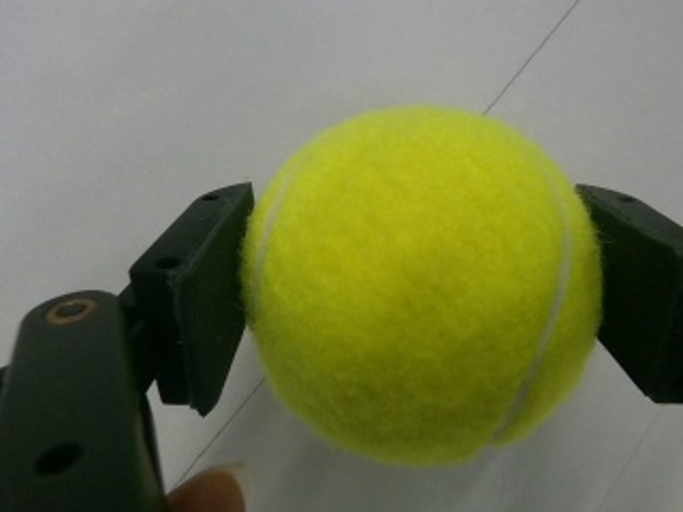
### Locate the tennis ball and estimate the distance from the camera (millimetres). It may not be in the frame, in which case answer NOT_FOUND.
[421, 282], 58 millimetres

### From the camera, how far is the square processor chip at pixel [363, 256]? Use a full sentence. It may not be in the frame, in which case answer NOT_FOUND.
NOT_FOUND

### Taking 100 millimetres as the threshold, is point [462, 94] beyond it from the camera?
Yep.

